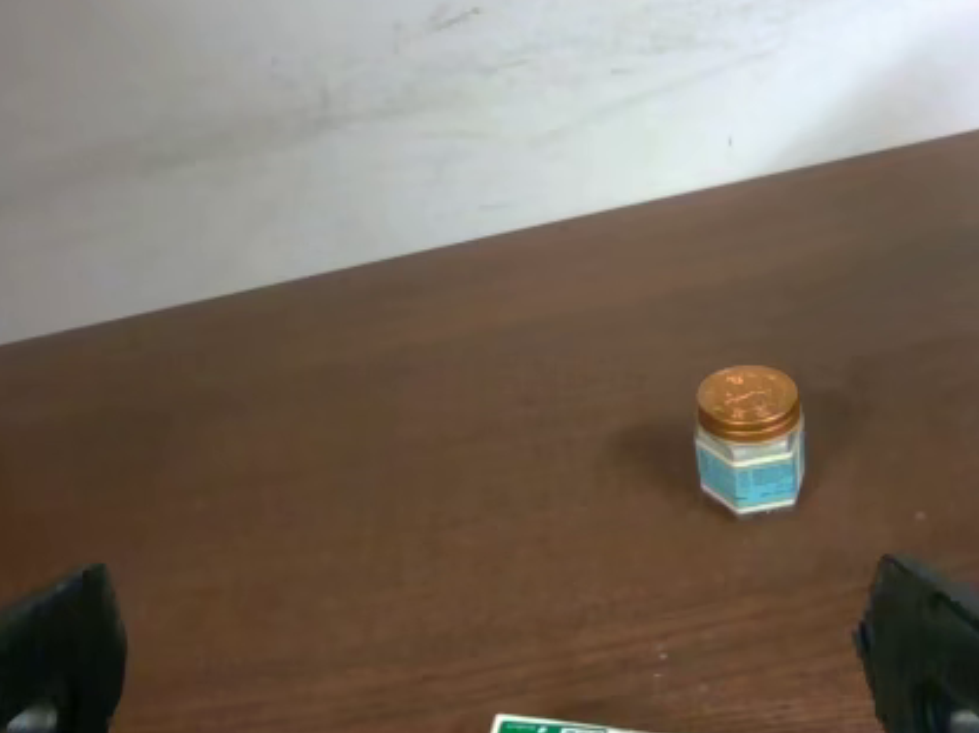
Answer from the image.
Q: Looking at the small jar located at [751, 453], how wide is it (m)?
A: Close to 0.041 metres.
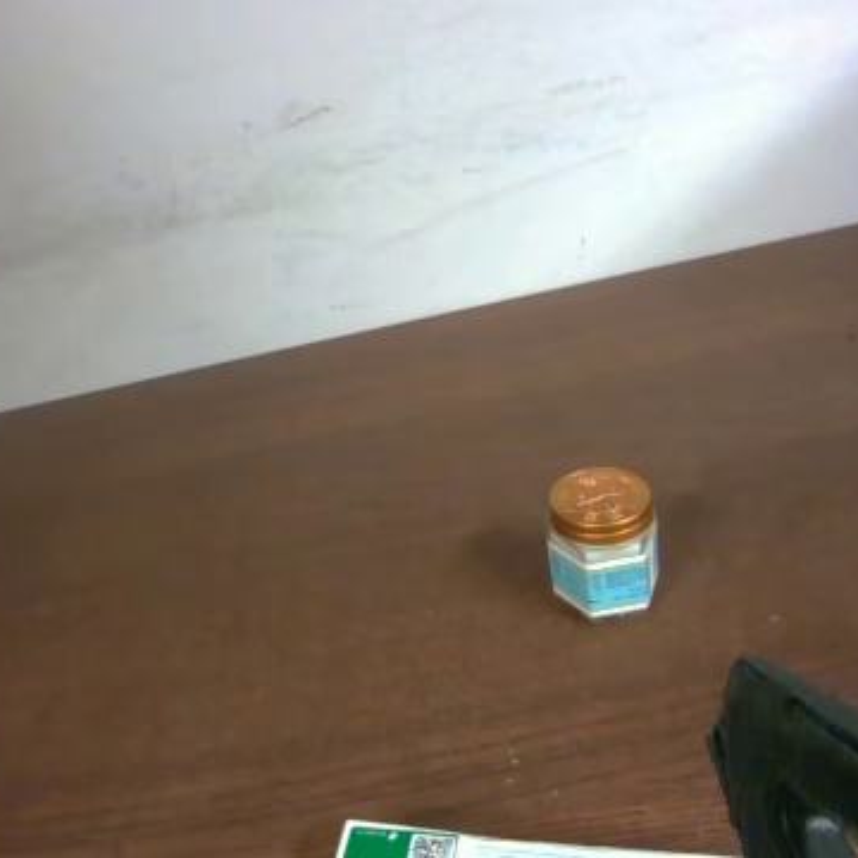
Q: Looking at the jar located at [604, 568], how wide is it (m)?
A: Close to 0.041 metres.
